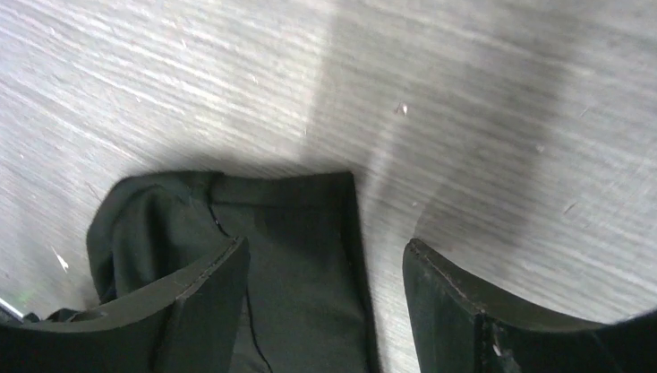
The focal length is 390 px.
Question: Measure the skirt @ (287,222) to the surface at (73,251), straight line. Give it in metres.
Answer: 0.194 metres

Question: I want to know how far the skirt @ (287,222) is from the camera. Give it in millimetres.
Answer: 168 millimetres

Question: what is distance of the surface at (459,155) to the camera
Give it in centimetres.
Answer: 13.0 centimetres

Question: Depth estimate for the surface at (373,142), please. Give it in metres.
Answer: 0.142 metres

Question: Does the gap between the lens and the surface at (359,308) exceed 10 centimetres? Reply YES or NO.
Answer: YES

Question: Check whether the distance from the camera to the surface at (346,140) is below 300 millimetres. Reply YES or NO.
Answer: YES

